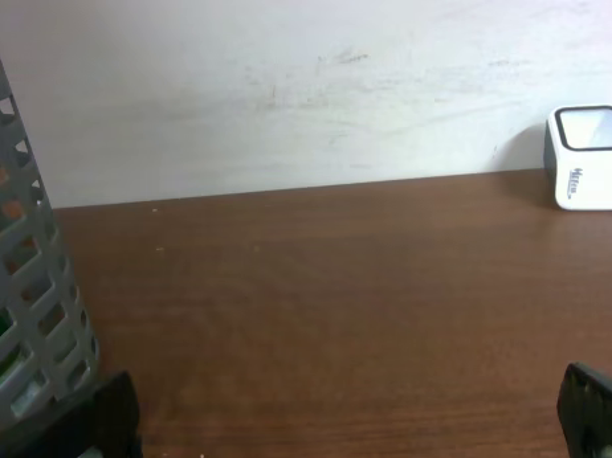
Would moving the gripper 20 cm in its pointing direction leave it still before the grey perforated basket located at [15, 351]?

no

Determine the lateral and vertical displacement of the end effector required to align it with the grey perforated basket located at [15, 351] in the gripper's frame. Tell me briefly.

You'd move 19.6 cm left and 9.7 cm down.

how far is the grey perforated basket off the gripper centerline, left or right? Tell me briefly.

Looks like 19.6 cm left.

